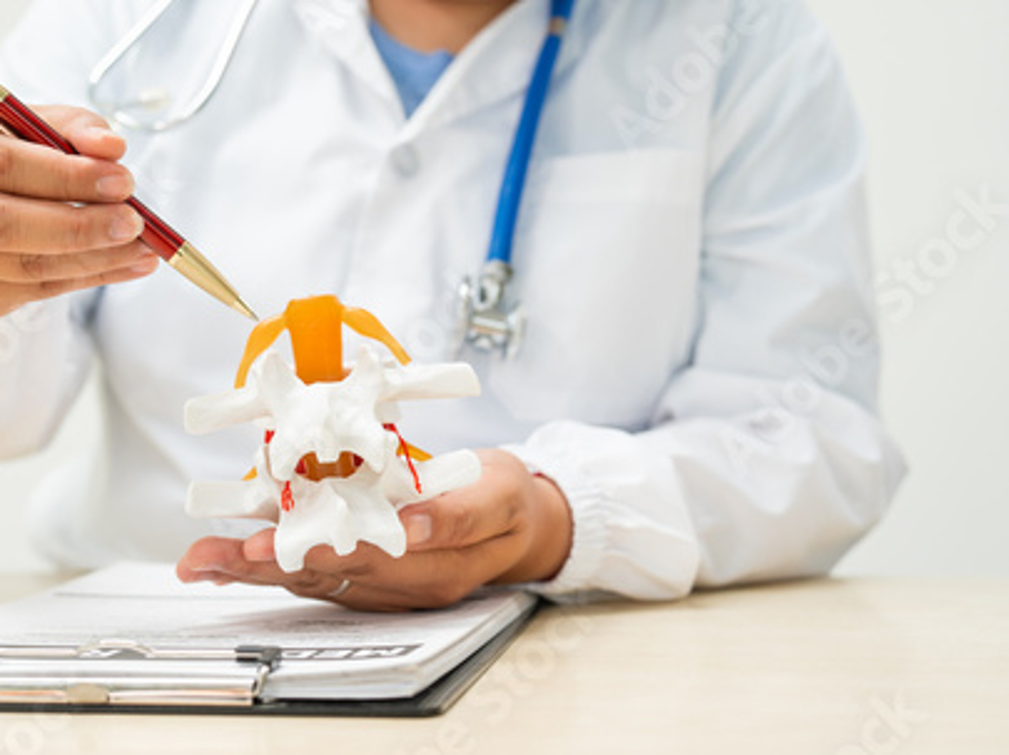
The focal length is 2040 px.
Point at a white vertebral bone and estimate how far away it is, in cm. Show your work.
Pixel: (327, 442)
Edges: (193, 484), (479, 389)
Apparent size = sqrt((479 - 193)^2 + (484 - 389)^2) = 301 px
Physical size: about 10.2 cm
Distance = focal length * physical size / apparent size = 2040 * 10.2 / 301 = 69.1 cm
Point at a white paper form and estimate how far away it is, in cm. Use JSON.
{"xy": [193, 624], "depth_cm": 74.2}
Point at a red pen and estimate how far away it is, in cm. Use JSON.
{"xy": [153, 223], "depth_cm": 72.9}
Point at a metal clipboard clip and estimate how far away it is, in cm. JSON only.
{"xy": [95, 683], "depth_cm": 64.8}
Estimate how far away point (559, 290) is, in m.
0.976
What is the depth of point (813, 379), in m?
0.983
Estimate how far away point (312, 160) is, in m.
0.991
